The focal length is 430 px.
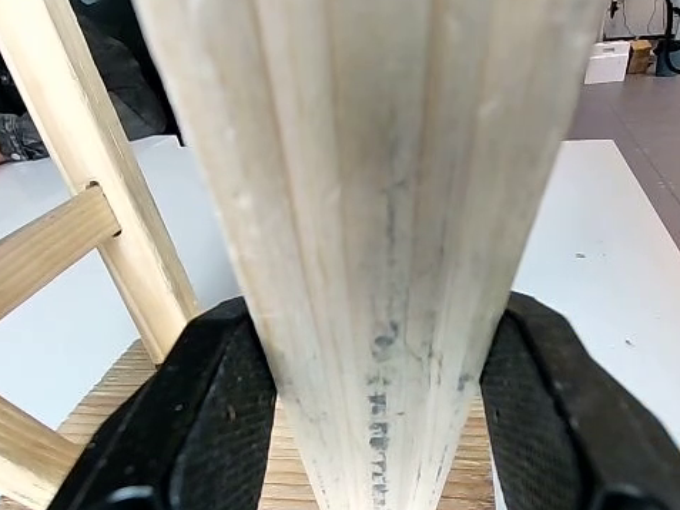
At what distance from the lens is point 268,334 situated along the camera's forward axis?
2.80 inches

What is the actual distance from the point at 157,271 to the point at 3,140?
2.691 ft

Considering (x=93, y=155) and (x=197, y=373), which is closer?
(x=197, y=373)

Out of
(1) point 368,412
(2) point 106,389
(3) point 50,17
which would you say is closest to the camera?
(1) point 368,412

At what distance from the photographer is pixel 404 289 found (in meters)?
0.062

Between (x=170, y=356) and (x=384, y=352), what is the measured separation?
1.32 inches

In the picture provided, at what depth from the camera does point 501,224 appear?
0.057m

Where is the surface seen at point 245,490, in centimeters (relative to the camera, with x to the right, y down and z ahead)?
(-1.5, 3.8, 7.0)

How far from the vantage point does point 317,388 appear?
7.9 centimetres

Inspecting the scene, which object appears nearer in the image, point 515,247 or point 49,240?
point 515,247

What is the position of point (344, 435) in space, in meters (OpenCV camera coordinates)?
(0.001, 0.038, 0.089)

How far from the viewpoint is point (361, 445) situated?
91 mm

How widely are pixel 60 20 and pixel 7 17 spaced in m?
0.019

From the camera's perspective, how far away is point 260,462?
0.076m

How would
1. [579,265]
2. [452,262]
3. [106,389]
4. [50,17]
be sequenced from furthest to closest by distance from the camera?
[579,265] > [106,389] > [50,17] > [452,262]

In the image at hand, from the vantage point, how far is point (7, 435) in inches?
5.83

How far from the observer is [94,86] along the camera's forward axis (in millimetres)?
186

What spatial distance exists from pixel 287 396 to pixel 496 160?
0.059 m

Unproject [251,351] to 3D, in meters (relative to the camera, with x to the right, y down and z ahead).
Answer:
(-0.015, 0.017, 0.075)

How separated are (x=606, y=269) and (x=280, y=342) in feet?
1.184

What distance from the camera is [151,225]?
0.213m

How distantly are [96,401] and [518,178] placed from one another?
0.857 ft

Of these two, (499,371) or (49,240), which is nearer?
(499,371)
